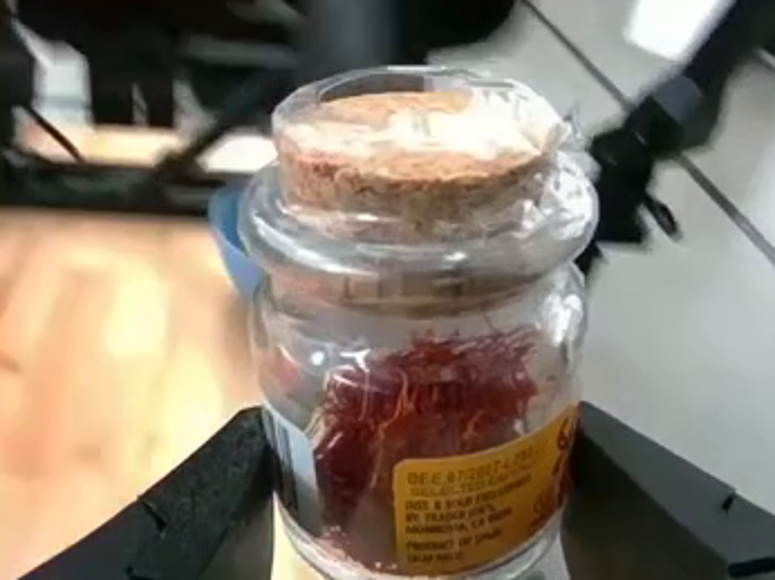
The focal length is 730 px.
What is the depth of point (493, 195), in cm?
7.1
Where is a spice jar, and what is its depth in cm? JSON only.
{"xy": [419, 209], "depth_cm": 7.0}
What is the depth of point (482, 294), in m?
0.072
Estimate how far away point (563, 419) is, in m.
0.085
